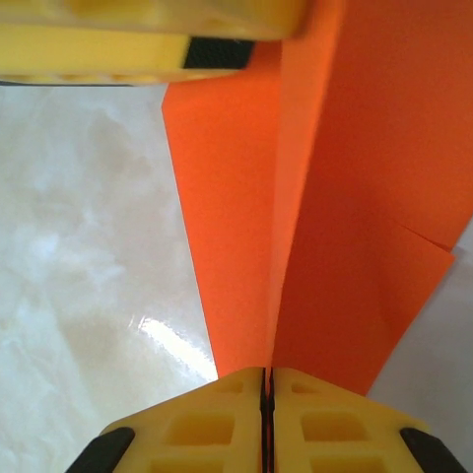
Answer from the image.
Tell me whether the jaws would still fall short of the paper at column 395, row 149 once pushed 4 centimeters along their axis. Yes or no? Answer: no
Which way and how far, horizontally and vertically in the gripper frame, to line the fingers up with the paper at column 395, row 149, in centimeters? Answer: It's 3.2 centimeters to the right and 5.1 centimeters up in the gripper's frame.
